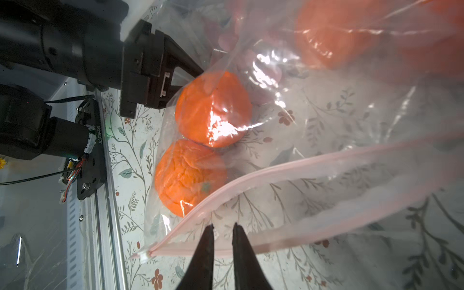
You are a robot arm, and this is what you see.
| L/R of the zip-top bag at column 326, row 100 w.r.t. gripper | Right. |
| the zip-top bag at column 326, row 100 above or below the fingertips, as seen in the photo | Above. |
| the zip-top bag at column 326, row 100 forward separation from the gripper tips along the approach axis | 0.094 m. |
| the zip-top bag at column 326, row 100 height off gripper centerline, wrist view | Up: 0.052 m. |
